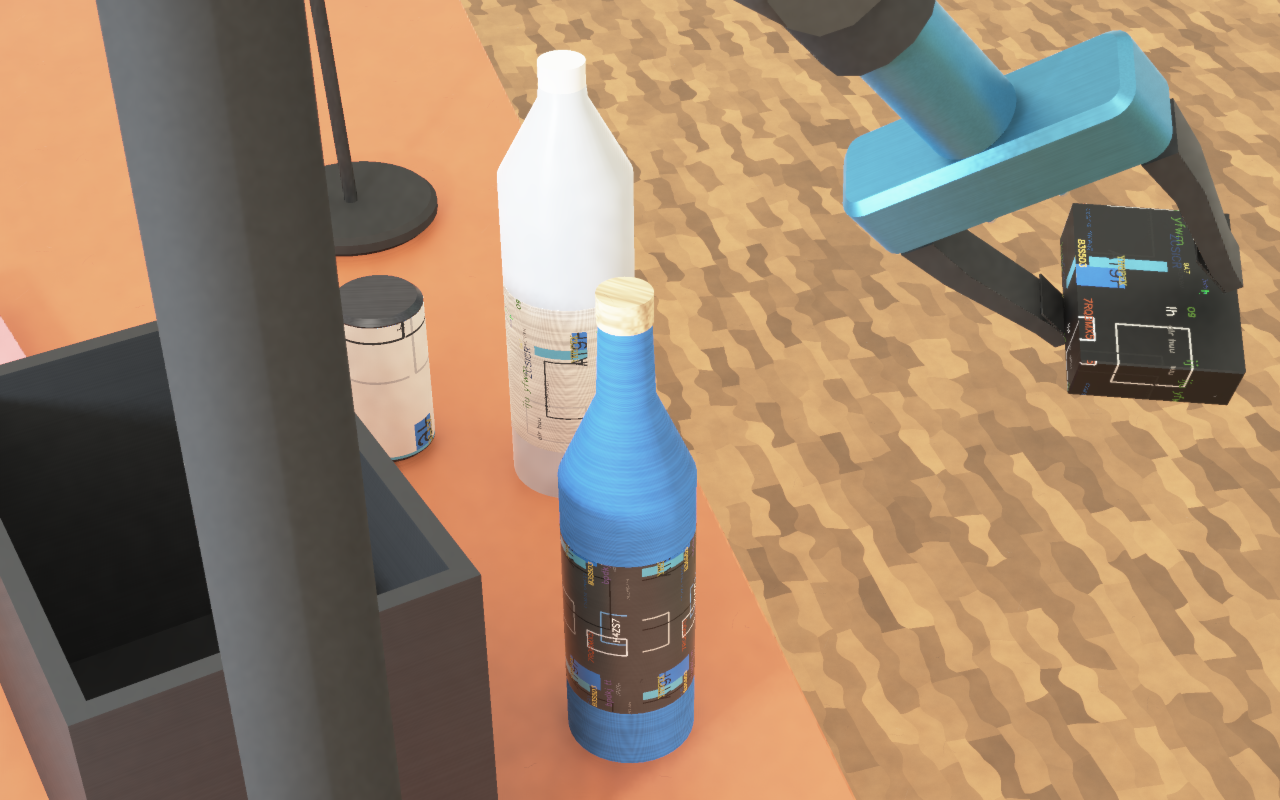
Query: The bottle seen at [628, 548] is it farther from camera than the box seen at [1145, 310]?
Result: Yes
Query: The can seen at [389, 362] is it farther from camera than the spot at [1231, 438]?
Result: No
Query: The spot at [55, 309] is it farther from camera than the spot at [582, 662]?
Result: Yes
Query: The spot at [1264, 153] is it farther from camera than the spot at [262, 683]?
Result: Yes
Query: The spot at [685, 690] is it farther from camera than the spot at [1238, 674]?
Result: No
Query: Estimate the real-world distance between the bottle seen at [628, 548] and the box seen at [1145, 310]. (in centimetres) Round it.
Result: 30 cm
